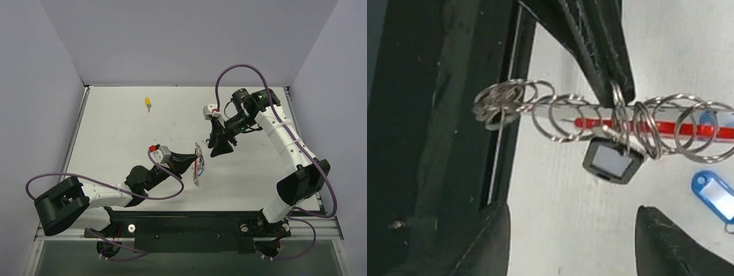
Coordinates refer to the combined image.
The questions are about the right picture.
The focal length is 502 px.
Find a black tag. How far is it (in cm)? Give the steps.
Position in the image: (610, 159)
Edges: (587, 149), (634, 172)
Size in pixels = √((634 − 587)² + (172 − 149)²) = 52 px
Actual size ≈ 2.0 cm
Depth = focal length × actual size / size in pixels = 502 × 2.0 / 52 = 19.3 cm
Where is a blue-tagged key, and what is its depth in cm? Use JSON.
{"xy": [721, 196], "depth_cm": 38.1}
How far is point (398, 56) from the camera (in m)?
0.47
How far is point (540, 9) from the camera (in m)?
0.20
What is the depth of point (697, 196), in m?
0.39
